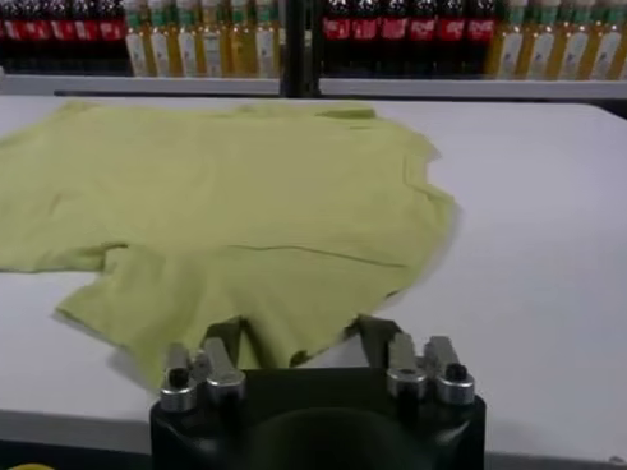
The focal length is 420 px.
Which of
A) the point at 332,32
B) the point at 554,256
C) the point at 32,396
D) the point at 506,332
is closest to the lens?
the point at 32,396

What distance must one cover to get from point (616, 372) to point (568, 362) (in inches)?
0.80

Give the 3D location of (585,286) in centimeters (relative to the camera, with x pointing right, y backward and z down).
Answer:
(16.7, -26.4, 3.2)

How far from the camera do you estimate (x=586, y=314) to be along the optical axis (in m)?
0.243

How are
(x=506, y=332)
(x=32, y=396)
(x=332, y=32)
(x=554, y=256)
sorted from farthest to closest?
(x=332, y=32) → (x=554, y=256) → (x=506, y=332) → (x=32, y=396)

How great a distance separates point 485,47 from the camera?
1.033m

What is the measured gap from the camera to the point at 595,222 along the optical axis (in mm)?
329

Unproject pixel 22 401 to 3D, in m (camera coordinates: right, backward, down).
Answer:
(-0.135, -0.186, 0.077)

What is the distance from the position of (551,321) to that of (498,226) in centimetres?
10.0

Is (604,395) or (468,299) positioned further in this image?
(468,299)

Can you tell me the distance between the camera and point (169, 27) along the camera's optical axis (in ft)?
3.357

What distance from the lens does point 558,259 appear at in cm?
28.7

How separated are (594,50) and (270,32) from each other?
76.5cm

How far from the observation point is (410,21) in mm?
997

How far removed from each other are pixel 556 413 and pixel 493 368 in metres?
0.031

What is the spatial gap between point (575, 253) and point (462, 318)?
0.114m

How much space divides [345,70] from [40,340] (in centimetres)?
99.1

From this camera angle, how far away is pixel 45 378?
7.73 inches

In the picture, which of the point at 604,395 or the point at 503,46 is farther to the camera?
the point at 503,46

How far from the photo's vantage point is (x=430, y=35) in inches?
39.96

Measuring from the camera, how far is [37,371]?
0.199 metres

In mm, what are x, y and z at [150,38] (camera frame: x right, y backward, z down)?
(-417, -1042, -499)

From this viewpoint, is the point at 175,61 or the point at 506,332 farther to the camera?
the point at 175,61
